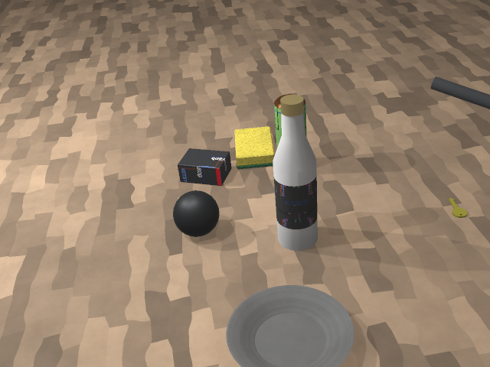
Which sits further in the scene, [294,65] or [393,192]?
[294,65]

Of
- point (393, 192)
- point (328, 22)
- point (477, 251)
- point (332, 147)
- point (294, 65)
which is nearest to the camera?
point (477, 251)

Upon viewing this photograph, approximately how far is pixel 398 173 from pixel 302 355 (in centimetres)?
42.7

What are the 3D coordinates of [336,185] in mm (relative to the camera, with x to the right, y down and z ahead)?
(156, 3, 983)

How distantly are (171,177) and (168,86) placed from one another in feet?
1.348

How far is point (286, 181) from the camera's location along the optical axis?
0.787m

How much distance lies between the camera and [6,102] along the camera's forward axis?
4.551ft

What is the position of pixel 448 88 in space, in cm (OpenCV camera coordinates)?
(33.6, -15.7, 95.4)

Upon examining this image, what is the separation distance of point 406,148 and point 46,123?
0.768m

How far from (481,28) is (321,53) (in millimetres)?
441

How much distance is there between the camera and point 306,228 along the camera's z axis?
32.74 inches

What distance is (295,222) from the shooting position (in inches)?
32.39

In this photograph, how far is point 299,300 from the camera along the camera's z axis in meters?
0.751

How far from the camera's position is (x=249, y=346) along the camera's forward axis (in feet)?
2.297

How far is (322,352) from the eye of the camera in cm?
68.7

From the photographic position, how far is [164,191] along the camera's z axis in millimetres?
1011

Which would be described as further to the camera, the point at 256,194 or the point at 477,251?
the point at 256,194

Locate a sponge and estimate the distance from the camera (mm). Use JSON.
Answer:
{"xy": [254, 147], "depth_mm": 1059}

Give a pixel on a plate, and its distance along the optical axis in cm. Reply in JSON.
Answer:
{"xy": [290, 329], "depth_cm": 72.3}
